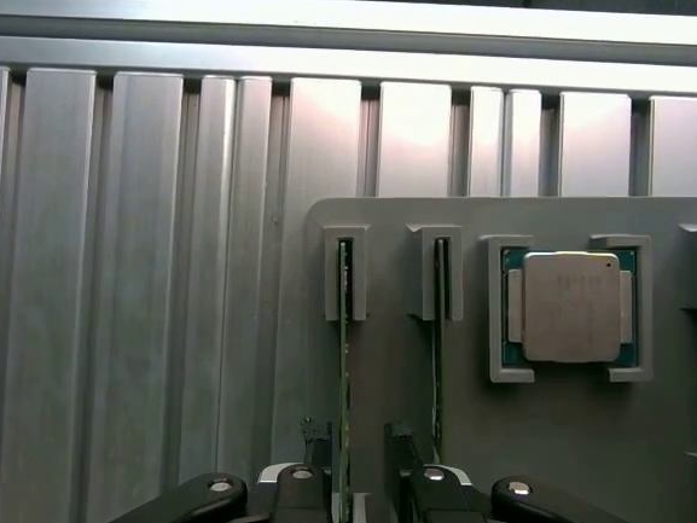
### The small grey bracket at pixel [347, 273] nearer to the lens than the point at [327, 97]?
yes

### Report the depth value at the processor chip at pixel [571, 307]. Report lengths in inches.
The depth is 7.4 inches.

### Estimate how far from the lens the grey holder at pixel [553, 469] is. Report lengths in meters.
It's 0.200 meters away.

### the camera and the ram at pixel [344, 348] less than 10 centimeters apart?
no

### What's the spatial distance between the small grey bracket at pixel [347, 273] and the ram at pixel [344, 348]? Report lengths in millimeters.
~28 millimeters

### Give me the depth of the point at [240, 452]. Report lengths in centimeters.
Roughly 20.3 centimeters.

